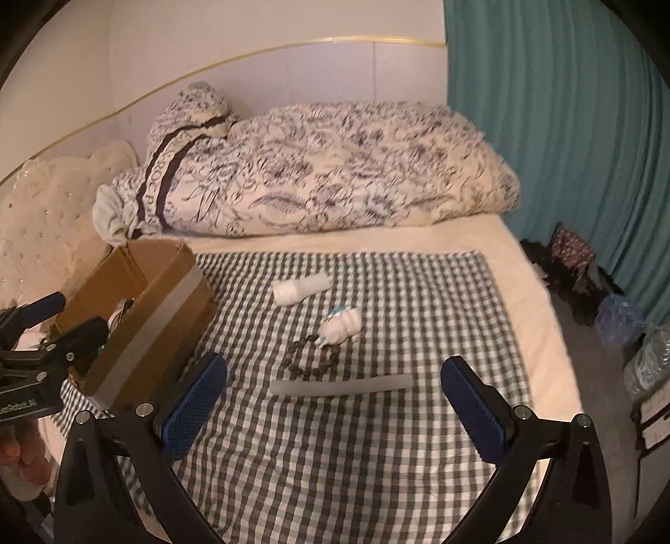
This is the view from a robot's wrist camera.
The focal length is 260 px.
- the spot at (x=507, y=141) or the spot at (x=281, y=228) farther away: the spot at (x=507, y=141)
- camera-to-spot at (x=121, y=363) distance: 225 millimetres
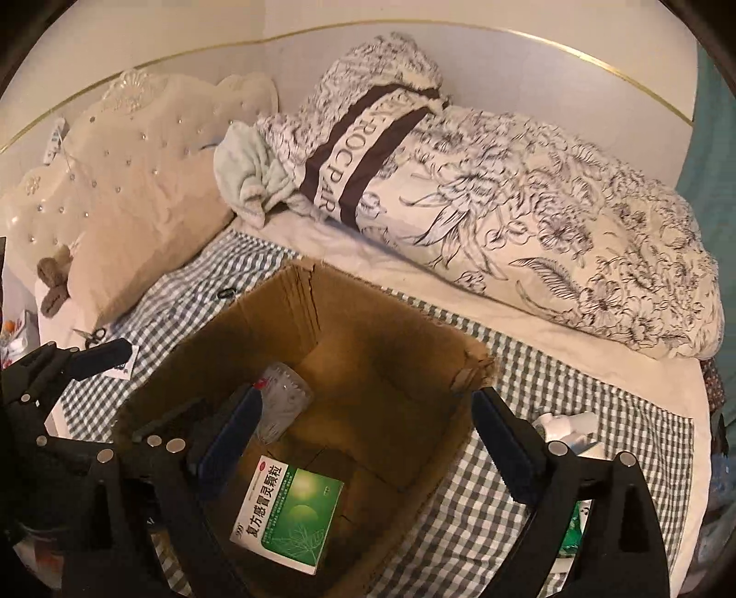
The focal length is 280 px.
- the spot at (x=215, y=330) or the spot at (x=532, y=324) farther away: the spot at (x=532, y=324)
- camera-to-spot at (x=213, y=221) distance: 554 millimetres
